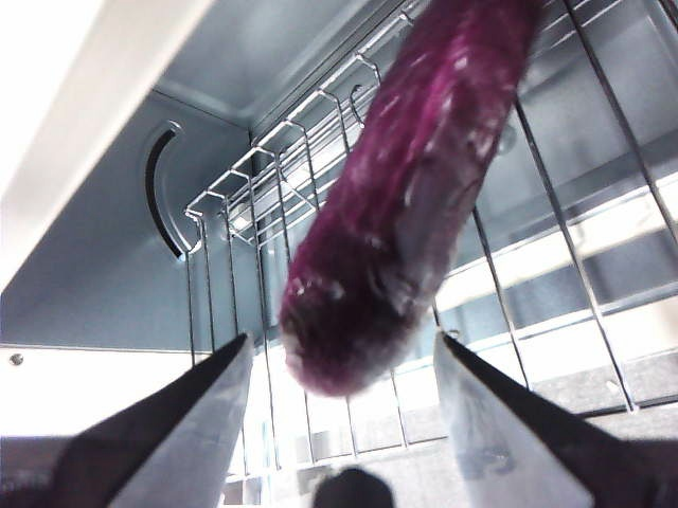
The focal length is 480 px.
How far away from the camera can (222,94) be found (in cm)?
31.2

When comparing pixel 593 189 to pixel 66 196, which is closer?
pixel 66 196

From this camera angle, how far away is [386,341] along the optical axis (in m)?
0.130

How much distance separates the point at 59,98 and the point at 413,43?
0.101 m

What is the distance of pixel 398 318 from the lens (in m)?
0.130

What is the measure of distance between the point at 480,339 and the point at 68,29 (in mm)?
200

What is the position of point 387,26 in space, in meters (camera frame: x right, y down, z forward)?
(0.022, -0.125, 0.265)

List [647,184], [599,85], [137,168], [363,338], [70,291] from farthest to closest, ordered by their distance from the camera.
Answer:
[137,168]
[70,291]
[599,85]
[647,184]
[363,338]

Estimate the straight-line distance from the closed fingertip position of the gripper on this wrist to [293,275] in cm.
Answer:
2.5

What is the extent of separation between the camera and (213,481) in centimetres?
9.5

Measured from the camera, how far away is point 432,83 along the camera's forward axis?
13.3cm

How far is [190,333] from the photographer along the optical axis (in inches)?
10.55

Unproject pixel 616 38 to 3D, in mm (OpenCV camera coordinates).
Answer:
(111, -89, 198)

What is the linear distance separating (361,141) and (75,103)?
80mm

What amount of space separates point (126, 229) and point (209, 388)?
19.7cm

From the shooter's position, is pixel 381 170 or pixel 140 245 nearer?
pixel 381 170

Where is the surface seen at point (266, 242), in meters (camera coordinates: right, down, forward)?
(-0.055, -0.006, 0.320)

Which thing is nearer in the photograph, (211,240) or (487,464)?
(487,464)

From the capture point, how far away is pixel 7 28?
110mm

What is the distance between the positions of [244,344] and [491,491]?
6.5cm

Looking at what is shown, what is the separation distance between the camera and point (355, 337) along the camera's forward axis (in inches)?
5.06

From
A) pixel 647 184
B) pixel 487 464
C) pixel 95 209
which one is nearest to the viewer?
pixel 487 464

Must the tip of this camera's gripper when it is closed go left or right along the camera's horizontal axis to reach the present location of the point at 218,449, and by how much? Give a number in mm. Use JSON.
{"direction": "left", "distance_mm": 26}

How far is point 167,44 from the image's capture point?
80 mm

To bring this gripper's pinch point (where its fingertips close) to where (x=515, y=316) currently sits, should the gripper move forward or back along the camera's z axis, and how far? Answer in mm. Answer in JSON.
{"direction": "forward", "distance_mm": 84}

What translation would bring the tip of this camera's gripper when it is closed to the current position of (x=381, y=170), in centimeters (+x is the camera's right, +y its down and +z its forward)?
(1.0, -4.9, -0.2)

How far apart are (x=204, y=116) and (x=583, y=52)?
226 mm
